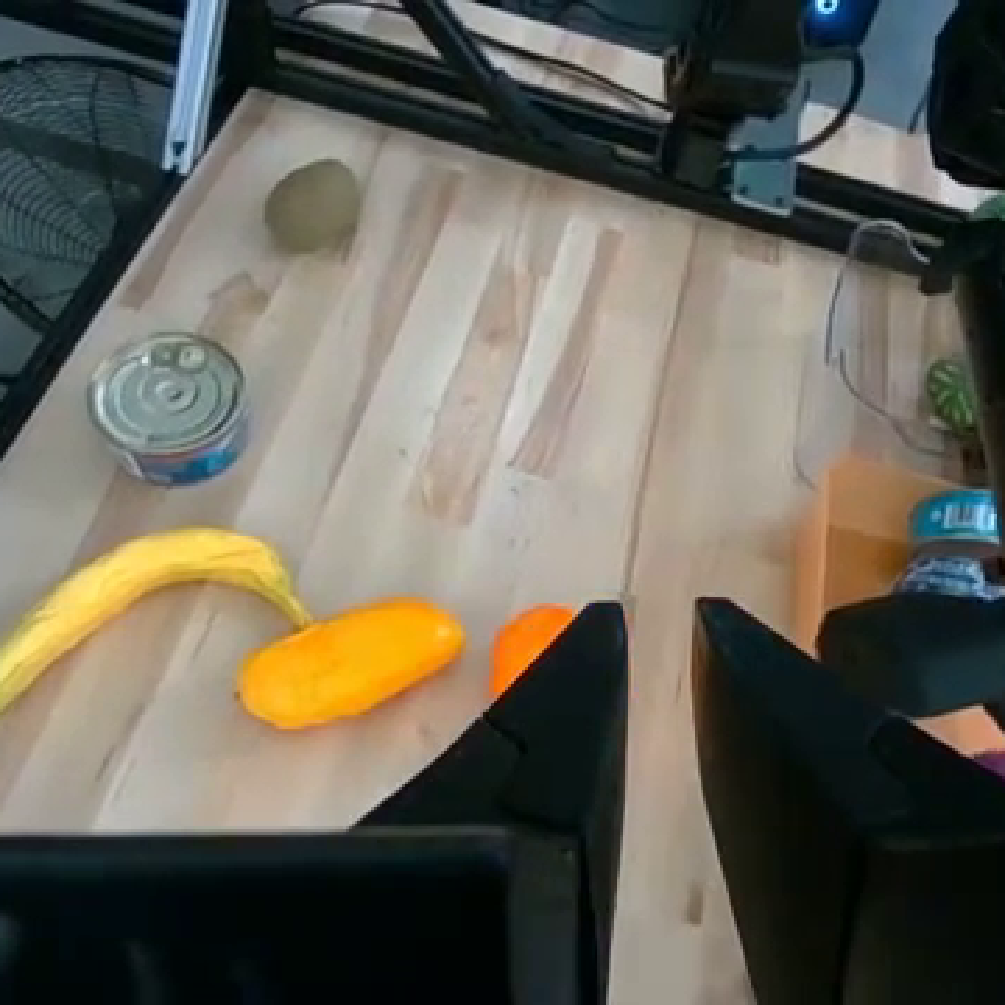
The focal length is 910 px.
[INFO] estimated depth of the brown kiwi: 621 millimeters
[INFO] the brown kiwi width: 67 millimeters
